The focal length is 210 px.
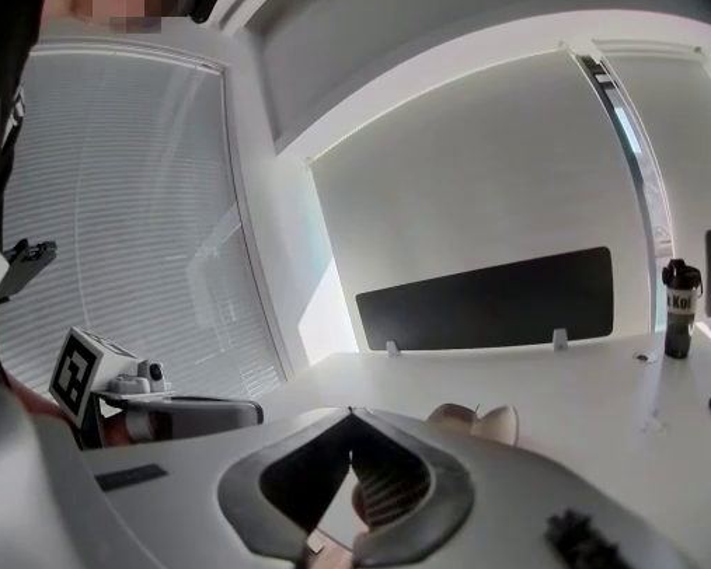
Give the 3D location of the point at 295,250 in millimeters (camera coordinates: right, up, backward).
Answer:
(-276, 160, -948)

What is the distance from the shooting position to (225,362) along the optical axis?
2.088ft

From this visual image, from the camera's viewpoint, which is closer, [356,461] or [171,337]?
[356,461]

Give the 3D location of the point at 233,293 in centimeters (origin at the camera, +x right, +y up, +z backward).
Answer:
(-44.7, -2.8, -71.1)

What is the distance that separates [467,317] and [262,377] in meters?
0.75

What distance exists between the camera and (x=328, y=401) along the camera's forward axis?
0.54 metres

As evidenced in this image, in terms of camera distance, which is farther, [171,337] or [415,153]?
[415,153]

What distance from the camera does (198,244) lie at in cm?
64.4

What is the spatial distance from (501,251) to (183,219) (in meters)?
1.11

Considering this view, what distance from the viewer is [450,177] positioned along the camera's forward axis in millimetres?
697

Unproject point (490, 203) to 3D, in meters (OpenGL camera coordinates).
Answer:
(0.460, 0.285, -0.638)

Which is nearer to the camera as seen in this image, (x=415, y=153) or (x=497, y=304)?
(x=497, y=304)

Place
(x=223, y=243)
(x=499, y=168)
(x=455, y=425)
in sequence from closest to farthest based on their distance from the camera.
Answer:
(x=455, y=425) < (x=499, y=168) < (x=223, y=243)

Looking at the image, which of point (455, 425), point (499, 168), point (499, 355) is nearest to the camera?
point (455, 425)

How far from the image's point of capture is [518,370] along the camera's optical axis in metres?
0.42

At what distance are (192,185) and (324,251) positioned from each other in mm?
648

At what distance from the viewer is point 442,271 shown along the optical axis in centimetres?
76.6

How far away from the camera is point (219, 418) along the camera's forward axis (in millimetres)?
127

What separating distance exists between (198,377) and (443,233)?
0.99m

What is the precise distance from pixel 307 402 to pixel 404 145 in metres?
1.00

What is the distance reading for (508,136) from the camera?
1.834ft

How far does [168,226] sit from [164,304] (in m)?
0.27

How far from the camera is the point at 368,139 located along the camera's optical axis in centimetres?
85.1
